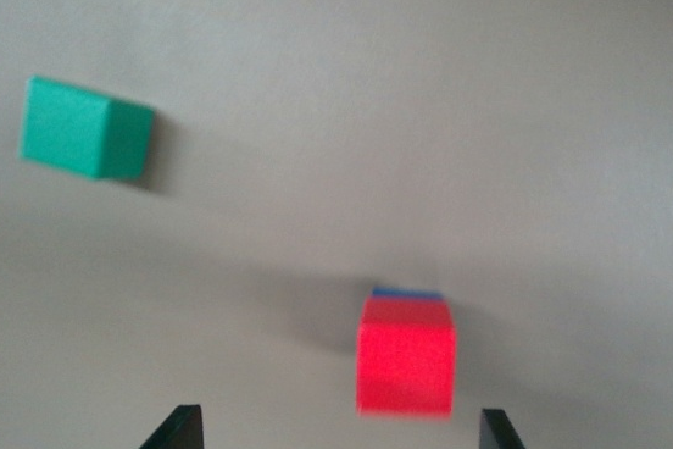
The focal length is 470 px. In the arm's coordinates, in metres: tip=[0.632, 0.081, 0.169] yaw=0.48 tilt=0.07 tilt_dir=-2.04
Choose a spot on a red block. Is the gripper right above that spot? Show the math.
Red block: at (405, 332)
Where the gripper would land: (362, 342)
Error right in the picture: about 0.021 m
Error up in the picture: about 0.005 m
Picture right, in the arm's axes = (cos(yaw), sin(yaw)) = (cos(0.48), sin(0.48)) = (0.887, 0.462)
Picture up, in the arm's axes = (-sin(yaw), cos(yaw)) = (-0.462, 0.887)
Move = error right * picture right + error up * picture up = 0.021 * (0.887, 0.462) + 0.005 * (-0.462, 0.887) = (0.016, 0.014) m
New position = tip + move = (0.632, 0.081) + (0.016, 0.014) = (0.648, 0.095) m
Length of the move = sqrt(0.016^2 + 0.014^2) = 0.021 m
Lined up (within 0.02 m)? 0.021 >= 0.02, so no
